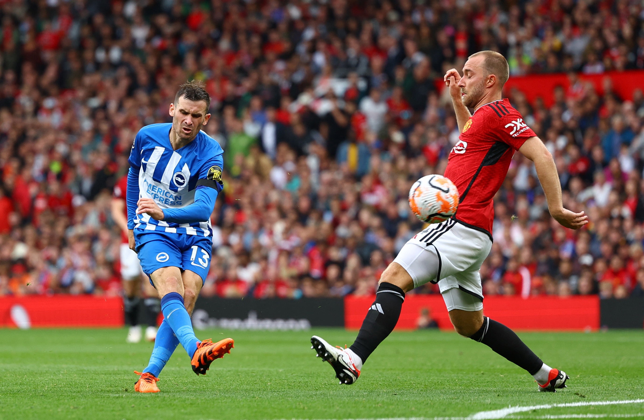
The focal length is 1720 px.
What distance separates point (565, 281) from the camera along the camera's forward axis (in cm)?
2861

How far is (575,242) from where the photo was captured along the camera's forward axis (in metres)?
29.5

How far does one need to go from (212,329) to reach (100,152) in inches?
388

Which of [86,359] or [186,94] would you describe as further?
[86,359]

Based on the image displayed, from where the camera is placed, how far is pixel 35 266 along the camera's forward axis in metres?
36.6

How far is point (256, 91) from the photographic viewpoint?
130ft

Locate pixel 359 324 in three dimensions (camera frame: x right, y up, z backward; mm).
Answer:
(659, -2001, -30078)

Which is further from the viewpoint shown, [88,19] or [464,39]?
[88,19]

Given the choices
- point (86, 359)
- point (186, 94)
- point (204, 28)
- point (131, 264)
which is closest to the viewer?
point (186, 94)

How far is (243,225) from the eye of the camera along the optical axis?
34.7 m

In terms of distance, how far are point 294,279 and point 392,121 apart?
15.9ft

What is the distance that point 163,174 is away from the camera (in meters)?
12.0

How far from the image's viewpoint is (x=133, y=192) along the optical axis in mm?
12328

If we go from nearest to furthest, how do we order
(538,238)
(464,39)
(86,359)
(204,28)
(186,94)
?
(186,94) < (86,359) < (538,238) < (464,39) < (204,28)

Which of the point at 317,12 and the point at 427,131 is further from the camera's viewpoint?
the point at 317,12

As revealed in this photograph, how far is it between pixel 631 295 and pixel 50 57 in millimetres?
21983

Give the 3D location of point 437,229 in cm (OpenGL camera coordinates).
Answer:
(74, -12, -1105)

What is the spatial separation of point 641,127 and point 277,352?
11.9 metres

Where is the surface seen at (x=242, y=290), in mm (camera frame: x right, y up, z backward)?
(-1533, -1551, -33094)

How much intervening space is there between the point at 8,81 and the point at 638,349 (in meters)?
27.3

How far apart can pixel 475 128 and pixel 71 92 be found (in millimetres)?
33463

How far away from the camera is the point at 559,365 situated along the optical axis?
16.4 m

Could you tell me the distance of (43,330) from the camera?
30.9 m
